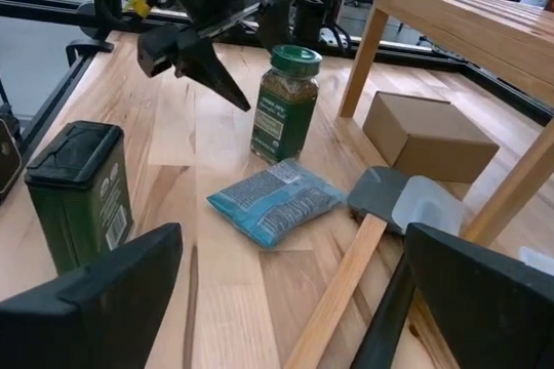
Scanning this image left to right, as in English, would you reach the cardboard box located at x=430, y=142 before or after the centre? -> After.
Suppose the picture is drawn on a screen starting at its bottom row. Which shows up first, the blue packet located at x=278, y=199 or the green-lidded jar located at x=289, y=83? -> The blue packet.
